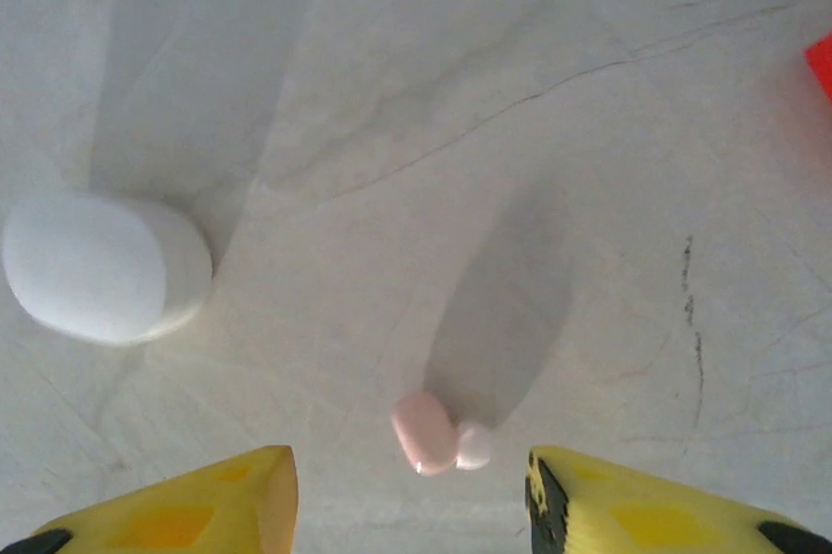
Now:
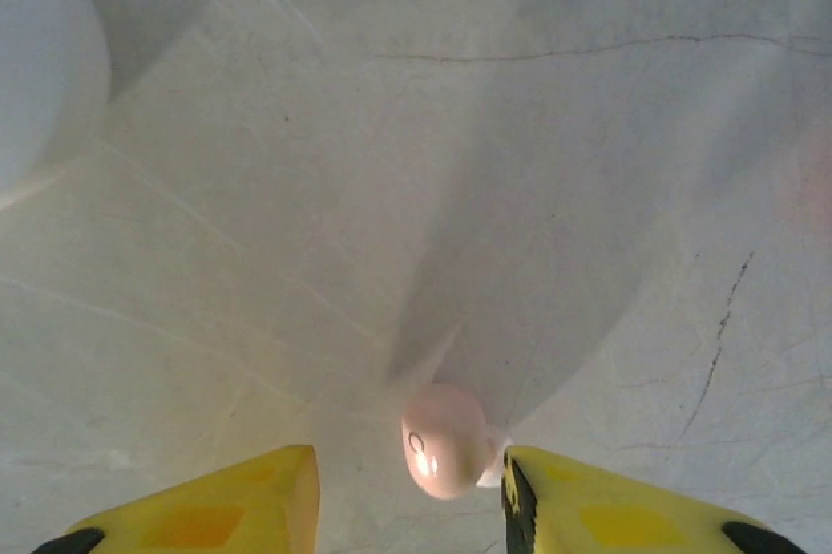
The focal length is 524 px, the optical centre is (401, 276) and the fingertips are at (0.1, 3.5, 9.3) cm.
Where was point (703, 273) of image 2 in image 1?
[638, 267]
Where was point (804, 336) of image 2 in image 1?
[824, 304]
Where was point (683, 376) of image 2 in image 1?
[663, 366]
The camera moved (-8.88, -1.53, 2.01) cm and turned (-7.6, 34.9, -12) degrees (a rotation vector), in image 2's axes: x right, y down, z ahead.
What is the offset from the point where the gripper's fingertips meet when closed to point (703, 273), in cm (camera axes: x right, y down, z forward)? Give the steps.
Match in image 1: (638, 267)
Lens distortion: small
Corrected for the turn = (638, 267) rotated by (7.6, -34.9, 12) degrees = (310, 212)
Disparity in x = 310 - 703 = -393 px
Pixels from centre = 310 - 401 = -91 px
Depth = (focal length × move right - pixels from centre × move ahead) / disparity = (524 × (-8.88) - (-91) × 2.01) / (-393) = (-4653.12 - (-182.91)) / (-393) = -4470.21 / (-393) = 11.4 cm
Right of the camera = (x - centre x) × depth / focal length = (703 - 401) × 11.4 / 524 = 6.6 cm
Down from the camera = (y - centre y) × depth / focal length = (273 - 276) × 11.4 / 524 = -0.1 cm
From the fingertips = (right, down, depth) - fingertips = (6.6, -0.1, 11.4) - (0.1, 3.5, 9.3) = (6.5, -3.6, 2.1) cm
If I closed now, would that point be between the fingertips? no
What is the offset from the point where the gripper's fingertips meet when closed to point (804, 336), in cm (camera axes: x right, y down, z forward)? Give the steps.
Match in image 1: (824, 304)
Lens distortion: small
Corrected for the turn = (824, 304) rotated by (7.6, -34.9, 12) degrees = (434, 273)
Disparity in x = 434 - 804 = -370 px
Pixels from centre = 434 - 401 = 33 px
Depth = (focal length × move right - pixels from centre × move ahead) / disparity = (524 × (-8.88) - 33 × 2.01) / (-370) = (-4653.12 - 66.33) / (-370) = -4719.45 / (-370) = 12.8 cm
Right of the camera ≈ 10.0 cm
Down from the camera ≈ 1.5 cm
From the fingertips = (right, down, depth) - fingertips = (10.0, 1.5, 12.8) - (0.1, 3.5, 9.3) = (9.9, -2.0, 3.5) cm
If I closed now, would that point be between the fingertips? no
